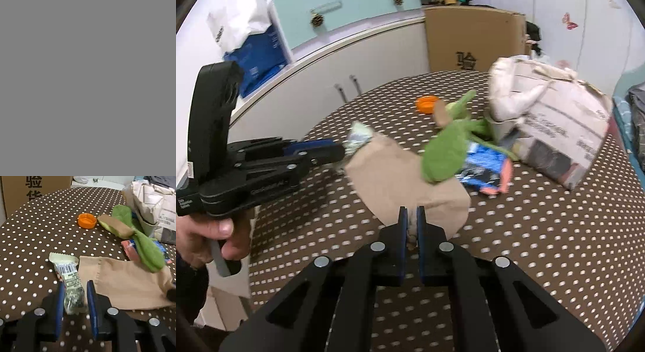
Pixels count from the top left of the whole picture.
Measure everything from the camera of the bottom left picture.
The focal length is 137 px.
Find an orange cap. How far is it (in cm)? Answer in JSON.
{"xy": [86, 220], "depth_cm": 22.6}
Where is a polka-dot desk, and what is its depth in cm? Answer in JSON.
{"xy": [29, 244], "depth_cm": 18.3}
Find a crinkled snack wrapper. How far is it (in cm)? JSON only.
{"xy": [70, 280], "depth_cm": 14.1}
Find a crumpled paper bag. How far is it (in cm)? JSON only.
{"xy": [158, 207], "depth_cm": 20.0}
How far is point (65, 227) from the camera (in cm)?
21.8
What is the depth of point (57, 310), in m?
0.082
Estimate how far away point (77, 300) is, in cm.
13.0
